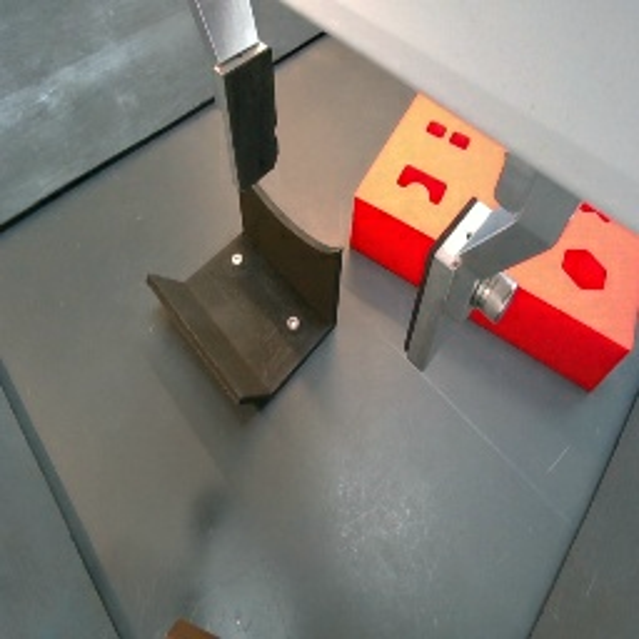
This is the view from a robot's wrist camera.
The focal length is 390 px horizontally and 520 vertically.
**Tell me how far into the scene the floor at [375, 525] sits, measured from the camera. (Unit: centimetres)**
27.0 centimetres.

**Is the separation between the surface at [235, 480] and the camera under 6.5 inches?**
No.

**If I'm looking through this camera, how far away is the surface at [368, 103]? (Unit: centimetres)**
49.5 centimetres.

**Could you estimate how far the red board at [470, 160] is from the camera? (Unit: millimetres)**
369 millimetres.

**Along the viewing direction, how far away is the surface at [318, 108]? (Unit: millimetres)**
488 millimetres.

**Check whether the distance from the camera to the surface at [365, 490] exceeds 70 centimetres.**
No.

